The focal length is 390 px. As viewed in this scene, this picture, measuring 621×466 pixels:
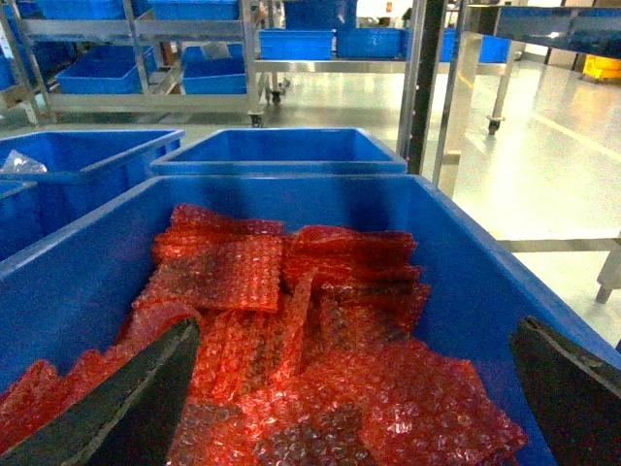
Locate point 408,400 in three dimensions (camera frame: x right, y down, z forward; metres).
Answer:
(0.053, 0.095, 0.228)

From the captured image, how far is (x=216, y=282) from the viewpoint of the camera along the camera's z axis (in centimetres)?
38.2

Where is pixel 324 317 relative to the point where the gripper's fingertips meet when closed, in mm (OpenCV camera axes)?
(-3, 50, 260)

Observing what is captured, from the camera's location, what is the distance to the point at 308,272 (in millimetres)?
390

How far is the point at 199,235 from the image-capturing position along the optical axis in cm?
45.0

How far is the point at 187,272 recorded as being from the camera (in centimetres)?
39.8

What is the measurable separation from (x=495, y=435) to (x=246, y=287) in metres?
0.24

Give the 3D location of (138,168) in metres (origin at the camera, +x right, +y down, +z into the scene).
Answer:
(-0.325, -0.130, 0.697)

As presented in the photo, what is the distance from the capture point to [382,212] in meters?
0.51

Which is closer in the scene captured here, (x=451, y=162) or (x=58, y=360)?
(x=58, y=360)

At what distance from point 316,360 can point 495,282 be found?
0.457 ft

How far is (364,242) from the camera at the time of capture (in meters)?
0.42

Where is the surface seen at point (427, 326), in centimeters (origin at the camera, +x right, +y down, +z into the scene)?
(11.3, 9.0, 40.0)

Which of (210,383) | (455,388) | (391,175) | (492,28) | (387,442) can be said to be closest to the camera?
(387,442)

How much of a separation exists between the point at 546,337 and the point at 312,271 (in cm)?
29.8

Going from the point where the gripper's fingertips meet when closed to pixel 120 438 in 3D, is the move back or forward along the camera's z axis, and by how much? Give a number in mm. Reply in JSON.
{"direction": "back", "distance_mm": 35}

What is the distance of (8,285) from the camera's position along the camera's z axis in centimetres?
24.7

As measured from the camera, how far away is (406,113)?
0.77 meters

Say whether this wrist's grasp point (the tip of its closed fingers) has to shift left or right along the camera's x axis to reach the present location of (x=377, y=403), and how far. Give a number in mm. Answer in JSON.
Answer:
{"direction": "right", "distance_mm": 26}

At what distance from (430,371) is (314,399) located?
78mm

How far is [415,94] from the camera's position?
73.7 centimetres

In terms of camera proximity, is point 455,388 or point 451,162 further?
point 451,162

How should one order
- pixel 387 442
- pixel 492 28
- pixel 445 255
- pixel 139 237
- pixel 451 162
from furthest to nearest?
1. pixel 451 162
2. pixel 492 28
3. pixel 139 237
4. pixel 445 255
5. pixel 387 442

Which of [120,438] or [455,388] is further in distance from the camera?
[455,388]

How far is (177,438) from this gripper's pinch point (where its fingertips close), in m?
0.17

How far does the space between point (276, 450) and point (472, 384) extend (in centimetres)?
12.7

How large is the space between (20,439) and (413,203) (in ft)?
1.36
